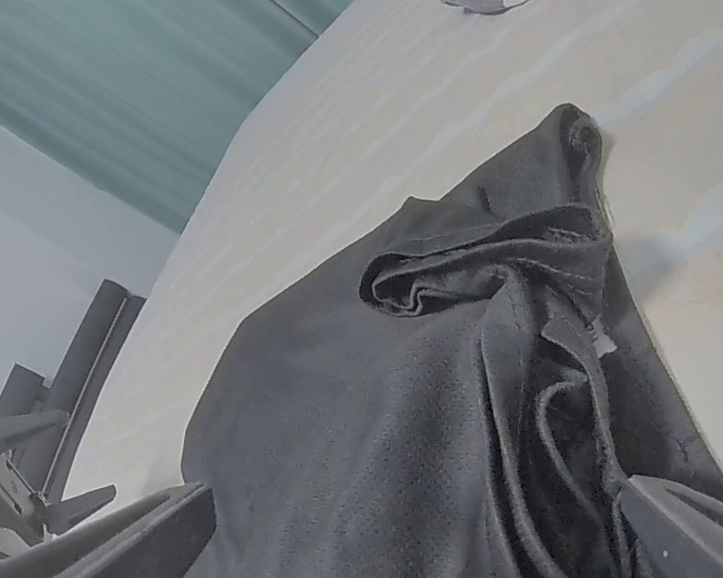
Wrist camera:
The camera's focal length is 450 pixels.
### is the point at <172, 115> further away than 0.82 m from cam
yes

### How far away from the viewer does the point at <718, 67> sit (meters)?
about 0.13 m

### How far would I have to move to get from the point at <517, 4> to the point at <138, 16> in a straight line (meters)?
about 1.88 m

